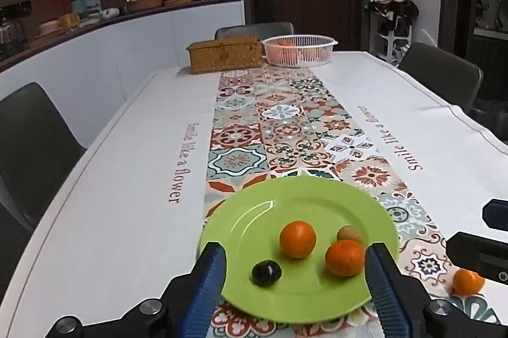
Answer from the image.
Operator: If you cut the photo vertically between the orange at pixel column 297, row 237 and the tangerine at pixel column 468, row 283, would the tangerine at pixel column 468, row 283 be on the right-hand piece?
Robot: Yes
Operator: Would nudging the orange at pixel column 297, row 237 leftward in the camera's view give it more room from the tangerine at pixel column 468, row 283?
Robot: Yes
